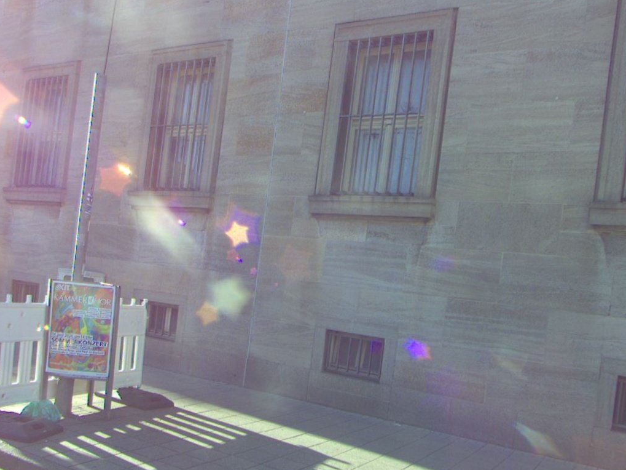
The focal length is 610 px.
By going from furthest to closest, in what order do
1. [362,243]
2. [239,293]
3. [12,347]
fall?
1. [239,293]
2. [362,243]
3. [12,347]

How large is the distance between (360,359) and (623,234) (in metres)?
3.27

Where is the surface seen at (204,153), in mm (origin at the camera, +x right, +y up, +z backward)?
(-1609, 1149, -9146)

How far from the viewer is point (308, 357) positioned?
7787mm

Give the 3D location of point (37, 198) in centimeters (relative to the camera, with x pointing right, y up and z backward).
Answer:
(-495, 62, -1089)

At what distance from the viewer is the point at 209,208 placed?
8861 mm

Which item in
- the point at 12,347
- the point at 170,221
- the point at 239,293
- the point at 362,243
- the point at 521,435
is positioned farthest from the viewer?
the point at 170,221

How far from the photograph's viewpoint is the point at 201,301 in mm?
8791

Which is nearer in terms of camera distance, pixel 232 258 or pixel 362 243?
pixel 362 243

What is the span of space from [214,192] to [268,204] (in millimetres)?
981

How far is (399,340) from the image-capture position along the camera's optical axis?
283 inches

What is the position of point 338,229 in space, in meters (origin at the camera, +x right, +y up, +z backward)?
(0.32, 0.06, -7.83)

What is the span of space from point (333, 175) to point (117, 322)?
3420mm

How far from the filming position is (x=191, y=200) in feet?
29.5

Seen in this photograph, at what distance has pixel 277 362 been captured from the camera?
799 centimetres

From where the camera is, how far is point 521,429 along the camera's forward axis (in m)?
6.35

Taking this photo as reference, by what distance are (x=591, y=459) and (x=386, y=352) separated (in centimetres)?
244

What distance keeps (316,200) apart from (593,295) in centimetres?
344

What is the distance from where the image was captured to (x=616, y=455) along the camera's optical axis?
5.87 m

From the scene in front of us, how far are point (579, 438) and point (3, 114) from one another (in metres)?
11.3

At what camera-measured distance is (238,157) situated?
883 cm

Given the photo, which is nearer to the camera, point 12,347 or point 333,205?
point 12,347

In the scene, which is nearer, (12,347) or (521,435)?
(12,347)
